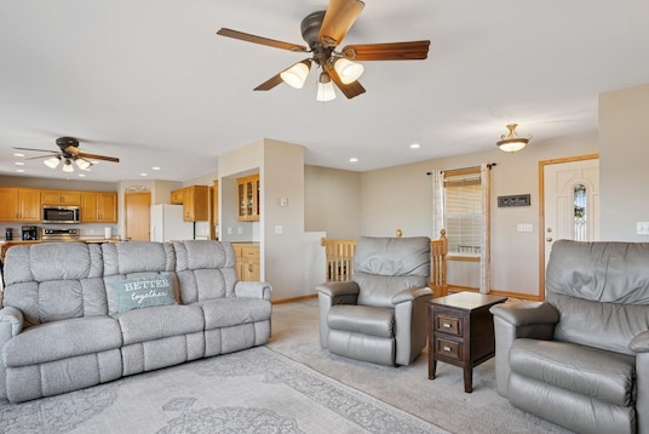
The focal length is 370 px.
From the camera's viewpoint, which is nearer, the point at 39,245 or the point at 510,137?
the point at 39,245

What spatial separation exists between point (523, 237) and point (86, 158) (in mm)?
7020

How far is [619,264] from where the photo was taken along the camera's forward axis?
2.59 metres

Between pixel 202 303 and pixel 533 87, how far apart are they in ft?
12.5

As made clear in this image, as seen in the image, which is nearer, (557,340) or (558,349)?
(558,349)

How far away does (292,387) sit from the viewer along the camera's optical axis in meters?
2.77

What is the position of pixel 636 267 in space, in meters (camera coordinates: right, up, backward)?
(2.10, -0.34, -2.53)

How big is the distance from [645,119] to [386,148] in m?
3.41

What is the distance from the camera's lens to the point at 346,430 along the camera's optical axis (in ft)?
7.10

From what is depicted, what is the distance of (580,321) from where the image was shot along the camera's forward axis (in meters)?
2.59

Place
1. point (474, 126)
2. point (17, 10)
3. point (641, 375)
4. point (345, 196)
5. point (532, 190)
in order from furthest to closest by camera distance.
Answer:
point (345, 196) → point (532, 190) → point (474, 126) → point (17, 10) → point (641, 375)

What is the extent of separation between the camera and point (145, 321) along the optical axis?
9.93ft

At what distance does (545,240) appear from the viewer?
232 inches

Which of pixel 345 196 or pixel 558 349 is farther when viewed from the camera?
pixel 345 196

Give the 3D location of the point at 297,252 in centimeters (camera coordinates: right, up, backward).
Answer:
(-44, -57, -589)

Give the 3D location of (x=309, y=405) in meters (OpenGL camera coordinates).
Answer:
(-0.10, -1.27, -2.48)

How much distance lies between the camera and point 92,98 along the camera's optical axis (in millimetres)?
3824

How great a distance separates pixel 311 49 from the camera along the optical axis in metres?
2.41

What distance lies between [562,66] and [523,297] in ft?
13.4

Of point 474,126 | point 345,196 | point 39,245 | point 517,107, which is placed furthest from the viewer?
point 345,196

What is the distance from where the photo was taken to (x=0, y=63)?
298cm

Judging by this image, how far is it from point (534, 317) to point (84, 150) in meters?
6.89

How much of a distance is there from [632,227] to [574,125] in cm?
195
